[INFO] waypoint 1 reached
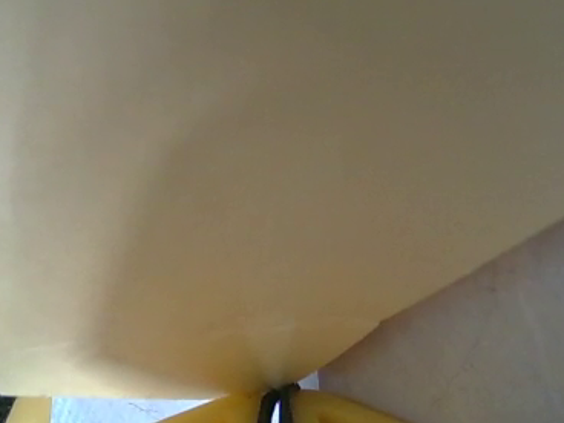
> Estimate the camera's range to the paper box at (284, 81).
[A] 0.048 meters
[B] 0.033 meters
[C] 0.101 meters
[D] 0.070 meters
[A]
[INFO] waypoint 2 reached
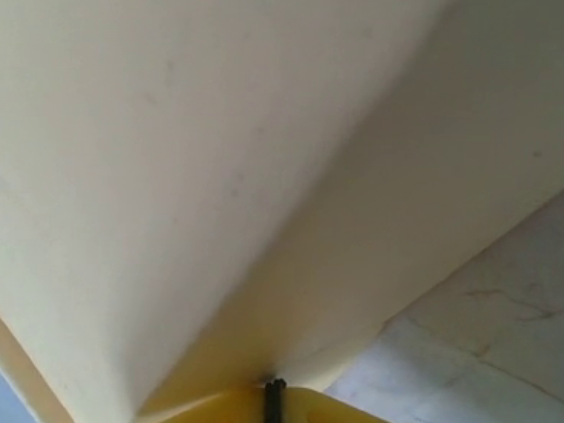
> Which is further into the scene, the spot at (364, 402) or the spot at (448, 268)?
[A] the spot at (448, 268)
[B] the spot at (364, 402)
[B]
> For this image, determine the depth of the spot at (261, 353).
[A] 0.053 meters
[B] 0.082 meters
[B]
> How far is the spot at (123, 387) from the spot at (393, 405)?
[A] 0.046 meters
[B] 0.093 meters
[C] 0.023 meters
[A]
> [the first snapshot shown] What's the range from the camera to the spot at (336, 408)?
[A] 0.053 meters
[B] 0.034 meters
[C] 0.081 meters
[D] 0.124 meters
[C]
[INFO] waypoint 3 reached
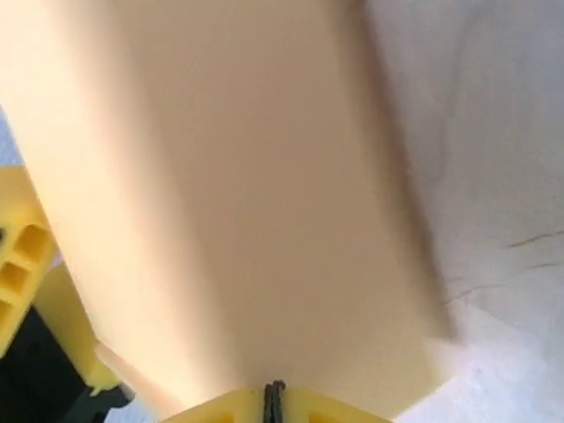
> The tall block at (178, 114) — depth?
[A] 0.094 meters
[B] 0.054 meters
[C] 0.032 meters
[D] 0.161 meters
[A]
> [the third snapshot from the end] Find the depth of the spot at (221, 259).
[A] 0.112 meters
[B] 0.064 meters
[B]
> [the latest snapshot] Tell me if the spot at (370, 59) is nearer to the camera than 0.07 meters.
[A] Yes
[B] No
[B]
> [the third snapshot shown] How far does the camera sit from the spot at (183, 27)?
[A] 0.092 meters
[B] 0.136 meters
[A]
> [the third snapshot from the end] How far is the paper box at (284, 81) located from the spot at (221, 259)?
0.023 meters.
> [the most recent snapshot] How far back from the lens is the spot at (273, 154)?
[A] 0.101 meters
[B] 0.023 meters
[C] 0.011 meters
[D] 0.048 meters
[A]
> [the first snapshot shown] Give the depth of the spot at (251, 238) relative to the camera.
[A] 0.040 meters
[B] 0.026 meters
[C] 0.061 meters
[C]
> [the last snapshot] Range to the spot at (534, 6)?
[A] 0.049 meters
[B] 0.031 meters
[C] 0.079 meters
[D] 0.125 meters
[C]
